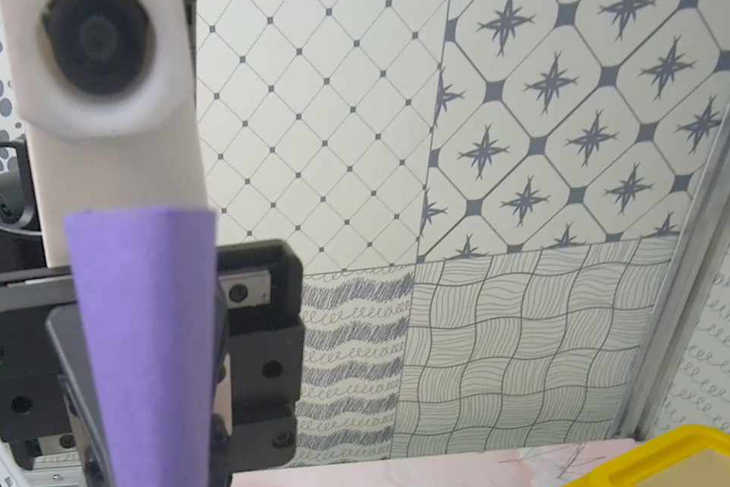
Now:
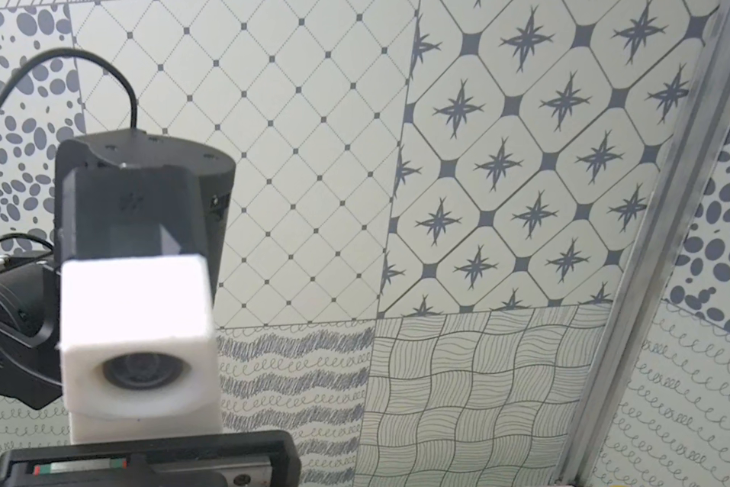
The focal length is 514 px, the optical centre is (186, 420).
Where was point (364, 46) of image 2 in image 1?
out of view
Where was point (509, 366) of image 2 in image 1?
[561, 309]
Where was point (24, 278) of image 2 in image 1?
moved
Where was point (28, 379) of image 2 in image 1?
moved
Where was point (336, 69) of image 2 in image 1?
out of view
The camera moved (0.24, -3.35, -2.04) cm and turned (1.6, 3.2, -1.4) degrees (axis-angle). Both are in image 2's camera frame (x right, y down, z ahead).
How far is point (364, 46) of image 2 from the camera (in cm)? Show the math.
Same point in image 1: out of view, so can't triangulate
Estimated depth ≈ 54.0 cm
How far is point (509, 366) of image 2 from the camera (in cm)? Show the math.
Same point in image 1: (561, 309)
Lens distortion: small, but non-square pixels can throw off triangulation
Estimated depth ≈ 73.1 cm
